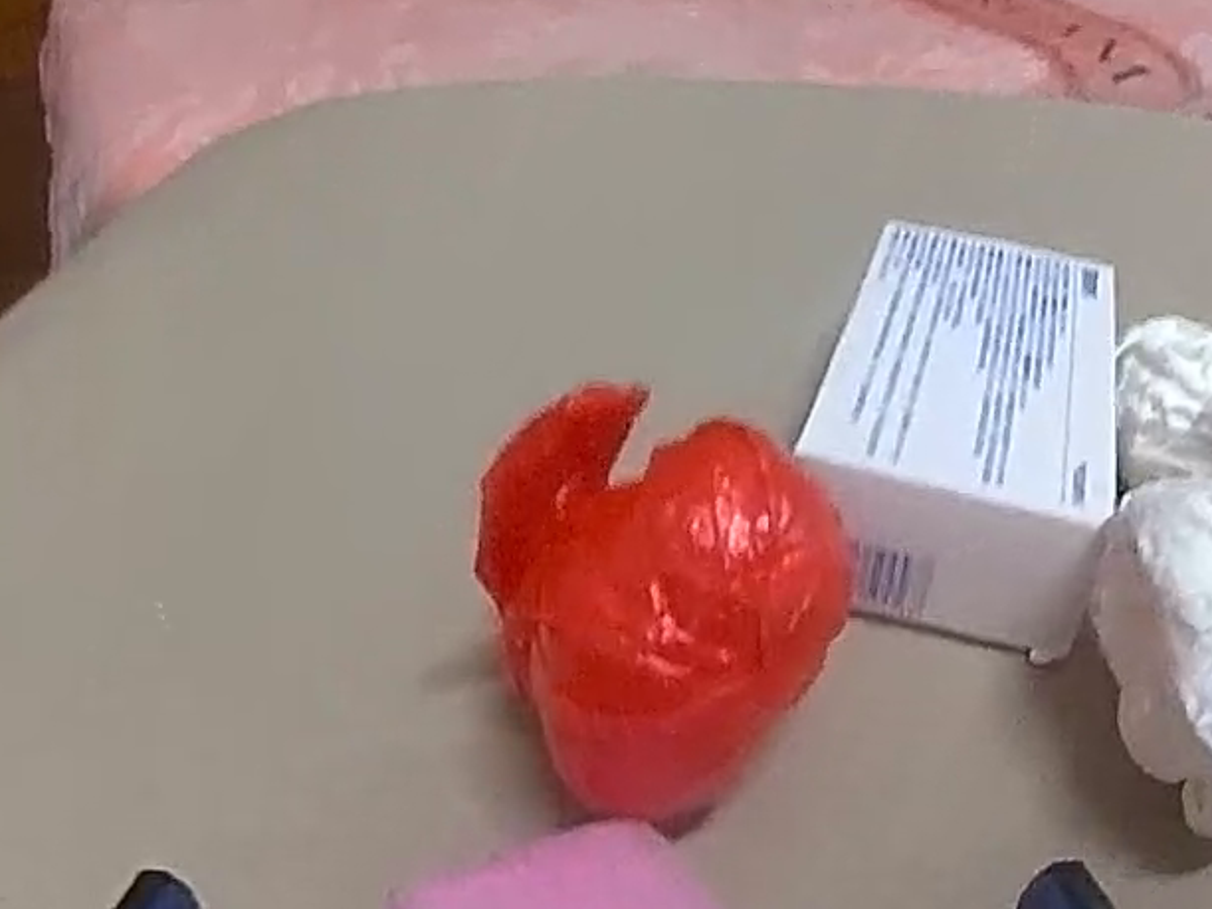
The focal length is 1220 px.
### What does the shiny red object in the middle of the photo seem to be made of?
Thin, crinkled plastic

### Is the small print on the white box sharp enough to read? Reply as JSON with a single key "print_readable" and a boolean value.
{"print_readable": false}

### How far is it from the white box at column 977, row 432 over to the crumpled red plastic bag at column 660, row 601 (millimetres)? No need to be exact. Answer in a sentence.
The distance is about 82mm.

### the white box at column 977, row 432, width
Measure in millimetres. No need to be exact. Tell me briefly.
Roughly 55mm.

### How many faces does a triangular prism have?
A triangular prism has five faces.

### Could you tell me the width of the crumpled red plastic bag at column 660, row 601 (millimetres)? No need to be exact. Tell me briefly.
About 53mm across.

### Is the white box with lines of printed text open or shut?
The white box appears to be shut.

